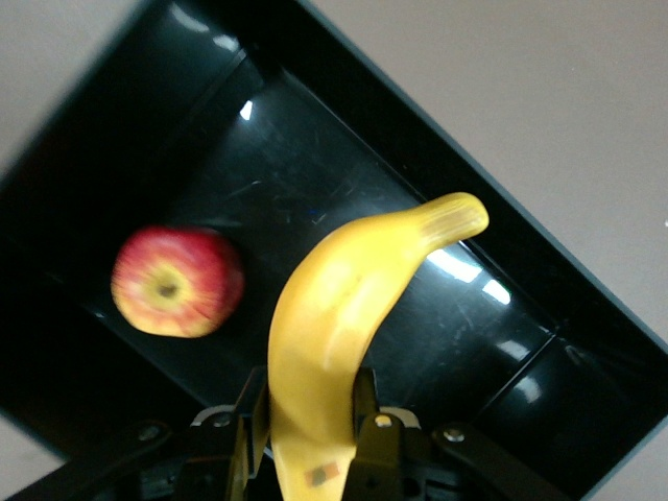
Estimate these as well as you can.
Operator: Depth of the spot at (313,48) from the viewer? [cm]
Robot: about 20.0cm
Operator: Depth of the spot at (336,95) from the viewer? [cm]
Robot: about 23.8cm
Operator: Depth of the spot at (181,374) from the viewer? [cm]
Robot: about 29.1cm
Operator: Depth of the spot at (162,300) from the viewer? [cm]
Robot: about 22.3cm
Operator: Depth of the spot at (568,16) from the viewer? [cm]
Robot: about 27.3cm
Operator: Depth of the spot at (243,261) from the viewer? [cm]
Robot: about 28.3cm
